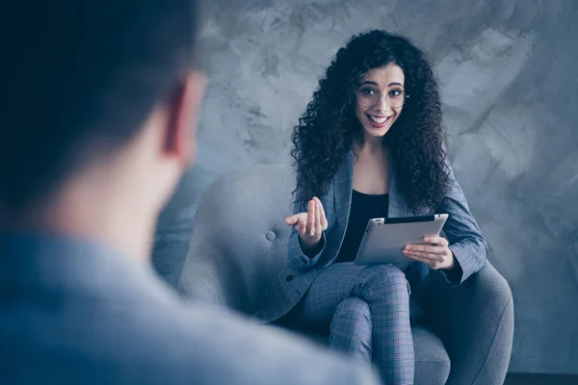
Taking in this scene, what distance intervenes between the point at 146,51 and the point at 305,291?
1521mm

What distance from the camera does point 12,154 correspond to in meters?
0.36

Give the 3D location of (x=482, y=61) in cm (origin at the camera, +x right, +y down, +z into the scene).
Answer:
(78, -53, 259)

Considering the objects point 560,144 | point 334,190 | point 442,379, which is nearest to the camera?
point 442,379

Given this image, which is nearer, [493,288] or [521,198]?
[493,288]

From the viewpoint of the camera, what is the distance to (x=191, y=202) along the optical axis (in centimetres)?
274

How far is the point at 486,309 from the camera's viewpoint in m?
1.77

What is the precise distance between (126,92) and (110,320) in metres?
0.13

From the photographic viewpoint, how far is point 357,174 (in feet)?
6.77

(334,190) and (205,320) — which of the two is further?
(334,190)

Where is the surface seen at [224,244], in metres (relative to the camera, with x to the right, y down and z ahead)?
(-0.21, 0.17, 2.06)

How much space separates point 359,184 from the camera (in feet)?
6.72

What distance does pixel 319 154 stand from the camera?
6.77ft

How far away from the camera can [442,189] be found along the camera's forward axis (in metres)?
1.98

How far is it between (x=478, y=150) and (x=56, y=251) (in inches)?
96.6

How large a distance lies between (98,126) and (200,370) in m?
0.15

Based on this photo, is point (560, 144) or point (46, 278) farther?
point (560, 144)

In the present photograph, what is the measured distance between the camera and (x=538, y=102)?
257 centimetres

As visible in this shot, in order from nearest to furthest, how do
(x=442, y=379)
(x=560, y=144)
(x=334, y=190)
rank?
(x=442, y=379), (x=334, y=190), (x=560, y=144)

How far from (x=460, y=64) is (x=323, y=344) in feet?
4.59

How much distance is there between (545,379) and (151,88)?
264 centimetres

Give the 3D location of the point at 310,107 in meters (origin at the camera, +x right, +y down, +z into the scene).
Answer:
(0.08, -0.30, 2.21)

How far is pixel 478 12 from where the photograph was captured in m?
2.58
